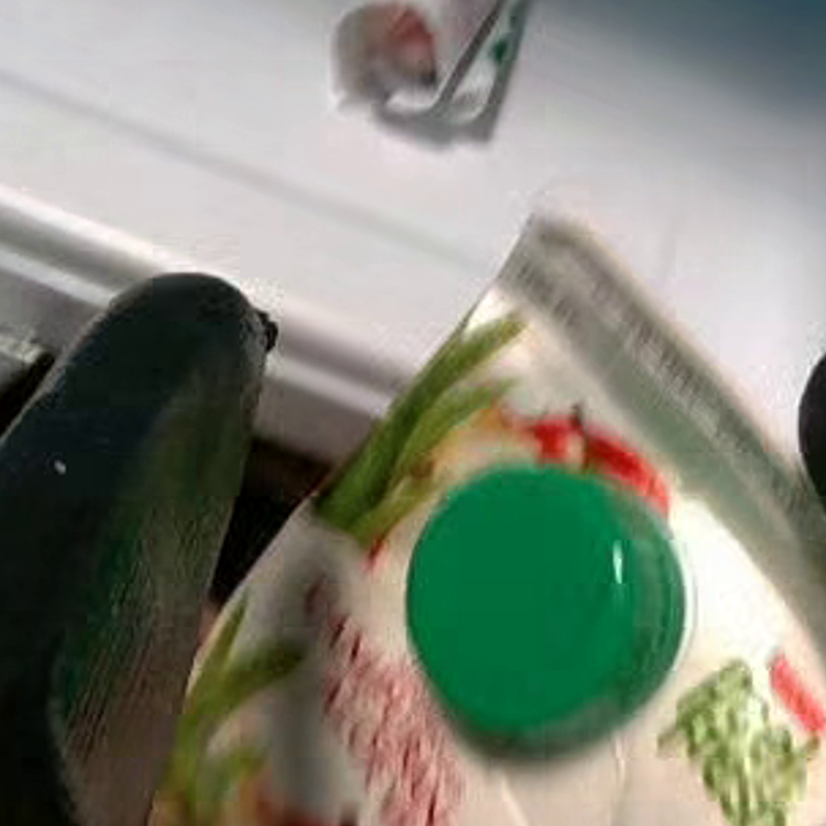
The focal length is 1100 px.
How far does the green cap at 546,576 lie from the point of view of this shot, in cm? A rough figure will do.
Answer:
Approx. 10 centimetres
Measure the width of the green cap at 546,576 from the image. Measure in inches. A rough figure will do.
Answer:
Approx. 1 inch
